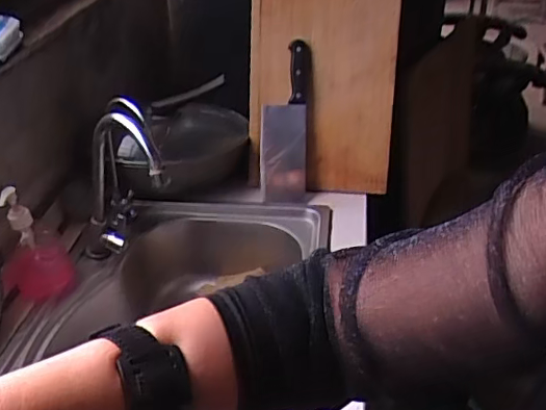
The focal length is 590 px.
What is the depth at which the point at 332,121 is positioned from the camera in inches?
42.42

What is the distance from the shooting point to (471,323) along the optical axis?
287 millimetres

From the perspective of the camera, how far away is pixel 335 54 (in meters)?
1.053

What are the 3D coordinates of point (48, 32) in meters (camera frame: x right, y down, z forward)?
(-0.418, -0.320, 1.083)

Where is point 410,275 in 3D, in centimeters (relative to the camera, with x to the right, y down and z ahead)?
(7.3, 3.7, 31.2)

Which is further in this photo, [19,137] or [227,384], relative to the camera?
[19,137]

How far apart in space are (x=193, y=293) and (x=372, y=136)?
44.5 centimetres

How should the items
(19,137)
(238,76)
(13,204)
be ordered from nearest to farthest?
(13,204), (19,137), (238,76)

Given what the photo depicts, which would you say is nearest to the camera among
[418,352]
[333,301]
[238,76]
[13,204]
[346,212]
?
[418,352]

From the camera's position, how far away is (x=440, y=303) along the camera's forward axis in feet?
0.972

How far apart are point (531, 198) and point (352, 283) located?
0.111m

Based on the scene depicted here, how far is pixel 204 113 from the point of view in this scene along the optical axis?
1243 millimetres

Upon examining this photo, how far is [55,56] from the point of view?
1.121 meters

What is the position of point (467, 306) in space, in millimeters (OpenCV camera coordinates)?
(95, 49, 286)

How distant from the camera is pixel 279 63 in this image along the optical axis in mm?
1065

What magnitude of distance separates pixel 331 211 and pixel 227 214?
0.639ft

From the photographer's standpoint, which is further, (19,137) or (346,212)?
(346,212)

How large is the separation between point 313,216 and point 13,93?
54.5 cm

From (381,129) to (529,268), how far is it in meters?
0.832

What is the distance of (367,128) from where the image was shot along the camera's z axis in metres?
1.079

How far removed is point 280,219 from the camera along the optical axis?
1069 mm

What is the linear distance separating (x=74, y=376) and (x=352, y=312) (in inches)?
6.00

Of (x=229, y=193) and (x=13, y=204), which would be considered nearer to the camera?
(x=13, y=204)
